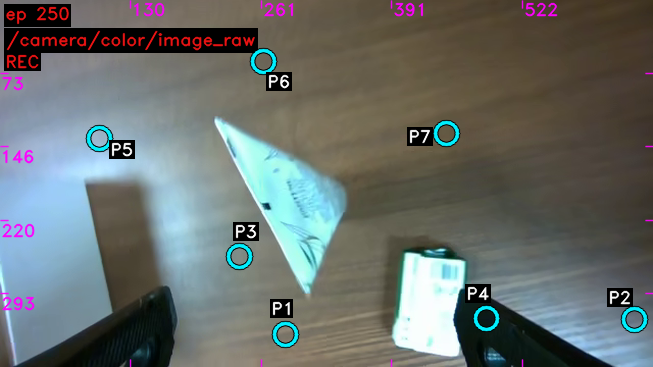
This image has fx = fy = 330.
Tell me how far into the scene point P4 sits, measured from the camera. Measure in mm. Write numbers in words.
seventy-nine millimetres
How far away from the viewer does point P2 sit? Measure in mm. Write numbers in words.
two hundred ninety-seven millimetres
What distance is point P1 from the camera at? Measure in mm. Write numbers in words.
three hundred thirty-two millimetres
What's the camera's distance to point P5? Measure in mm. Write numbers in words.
three hundred sixty-seven millimetres
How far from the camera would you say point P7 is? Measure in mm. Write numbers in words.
three hundred twenty-four millimetres
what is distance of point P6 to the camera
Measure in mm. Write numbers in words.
three hundred forty-nine millimetres
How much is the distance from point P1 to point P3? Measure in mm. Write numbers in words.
ninety-two millimetres
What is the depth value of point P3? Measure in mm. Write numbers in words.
three hundred forty-one millimetres
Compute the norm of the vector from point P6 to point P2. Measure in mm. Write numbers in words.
four hundred twenty-nine millimetres
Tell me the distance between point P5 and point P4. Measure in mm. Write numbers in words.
four hundred sixteen millimetres
